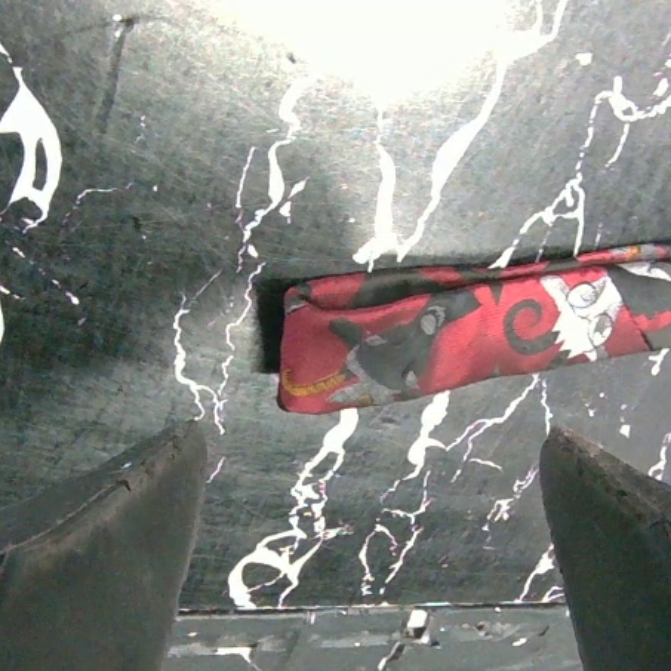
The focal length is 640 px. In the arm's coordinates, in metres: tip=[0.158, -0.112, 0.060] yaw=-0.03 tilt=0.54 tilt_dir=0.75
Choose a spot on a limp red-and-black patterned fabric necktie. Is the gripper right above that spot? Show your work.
Limp red-and-black patterned fabric necktie: pixel (399, 334)
Spot straight below the gripper: (329, 379)
Gap right in the picture ≈ 0.021 m
Gap up in the picture ≈ 0.009 m
Picture right, in the arm's axes = (cos(yaw), sin(yaw)) = (cos(-0.03), sin(-0.03)) = (1.000, -0.030)
Picture up, in the arm's axes = (-sin(yaw), cos(yaw)) = (0.030, 1.000)
Move = gap right × picture right + gap up × picture up = 0.021 × (1.000, -0.030) + 0.009 × (0.030, 1.000) = (0.021, 0.008) m
Goal = tip + move = (0.158, -0.112) + (0.021, 0.008) = (0.179, -0.104) m
Length of the move = √(0.021² + 0.008²) = 0.022 m
Lined up (within 0.02 m)? 0.022 ≥ 0.02, so no
